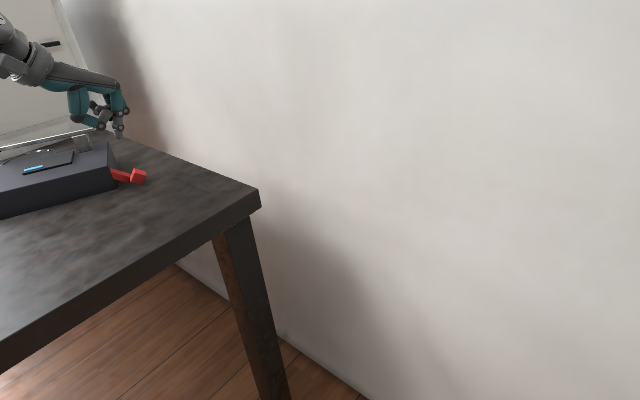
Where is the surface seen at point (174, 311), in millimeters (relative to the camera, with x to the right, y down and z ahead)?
(-571, 437, 1422)

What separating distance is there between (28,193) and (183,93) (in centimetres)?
43.9

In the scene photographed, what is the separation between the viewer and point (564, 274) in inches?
20.19

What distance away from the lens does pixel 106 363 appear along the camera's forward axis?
4.095ft

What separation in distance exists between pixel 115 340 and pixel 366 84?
51.78 inches

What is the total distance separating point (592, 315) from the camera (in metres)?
0.514

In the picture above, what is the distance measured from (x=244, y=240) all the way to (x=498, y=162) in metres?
0.453

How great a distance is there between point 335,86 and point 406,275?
387mm

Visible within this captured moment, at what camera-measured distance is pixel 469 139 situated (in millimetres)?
511

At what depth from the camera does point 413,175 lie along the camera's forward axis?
1.966 ft

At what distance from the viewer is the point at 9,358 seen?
1.344ft

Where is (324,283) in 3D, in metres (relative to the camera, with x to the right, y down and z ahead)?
(0.012, 0.214, 0.928)

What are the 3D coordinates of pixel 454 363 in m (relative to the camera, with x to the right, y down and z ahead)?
(0.278, 0.338, 0.750)

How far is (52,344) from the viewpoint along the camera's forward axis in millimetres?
1337

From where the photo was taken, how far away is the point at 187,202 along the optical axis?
0.619m

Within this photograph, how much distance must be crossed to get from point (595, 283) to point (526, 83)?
288 millimetres

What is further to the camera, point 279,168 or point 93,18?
point 93,18

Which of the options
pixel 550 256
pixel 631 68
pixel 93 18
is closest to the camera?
pixel 631 68

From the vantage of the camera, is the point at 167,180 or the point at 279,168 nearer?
the point at 167,180

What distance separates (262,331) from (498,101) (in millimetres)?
657

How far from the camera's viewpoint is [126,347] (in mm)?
1297

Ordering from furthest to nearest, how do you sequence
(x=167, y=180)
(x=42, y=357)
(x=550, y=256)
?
(x=42, y=357), (x=167, y=180), (x=550, y=256)

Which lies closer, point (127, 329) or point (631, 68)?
point (631, 68)
